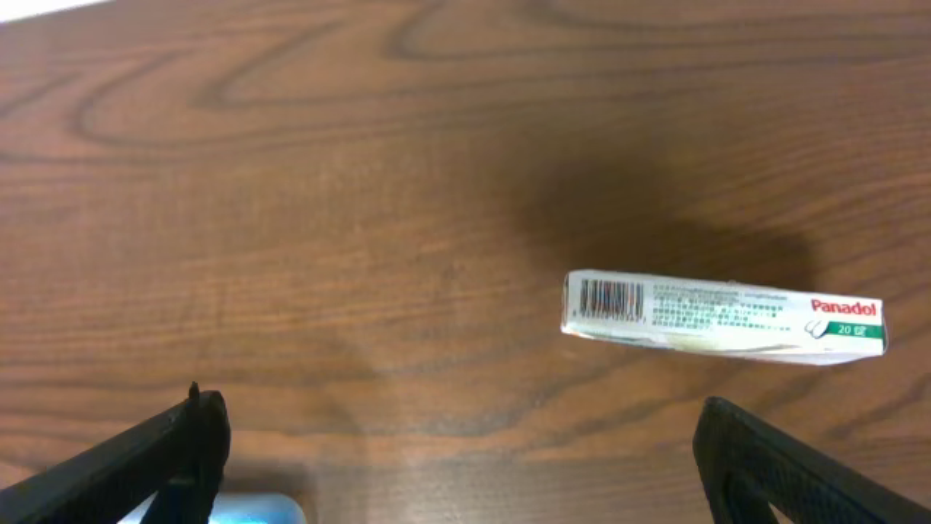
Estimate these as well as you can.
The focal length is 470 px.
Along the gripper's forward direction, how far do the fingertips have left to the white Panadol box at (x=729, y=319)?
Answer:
3.6 inches
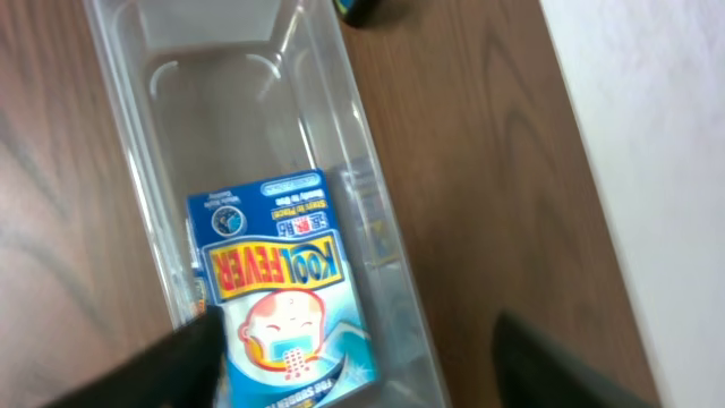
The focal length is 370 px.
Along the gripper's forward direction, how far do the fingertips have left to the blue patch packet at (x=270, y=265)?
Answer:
5.9 inches
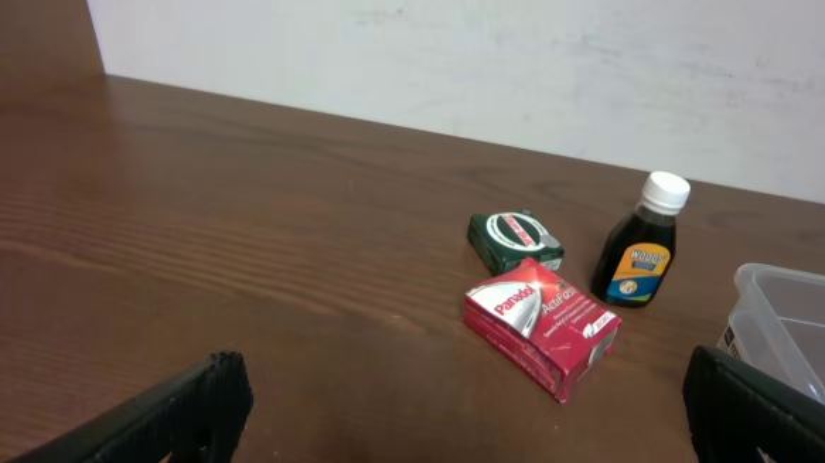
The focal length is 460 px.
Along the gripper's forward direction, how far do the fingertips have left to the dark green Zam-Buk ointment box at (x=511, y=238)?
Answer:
10.5 inches
